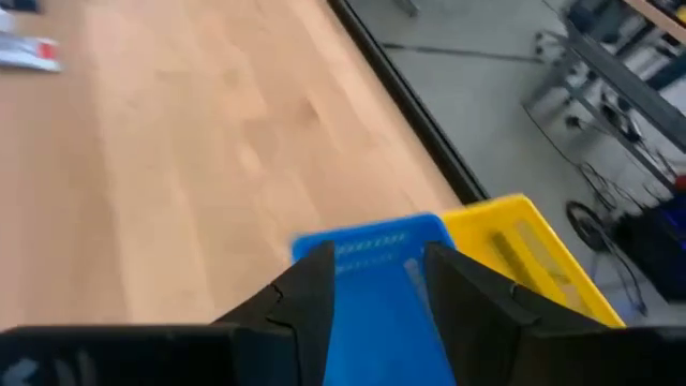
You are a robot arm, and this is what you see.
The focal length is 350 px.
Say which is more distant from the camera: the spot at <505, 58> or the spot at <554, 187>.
I think the spot at <505, 58>.

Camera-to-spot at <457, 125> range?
Estimated at 200 cm.

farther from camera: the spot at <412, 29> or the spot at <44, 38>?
My answer is the spot at <412, 29>.

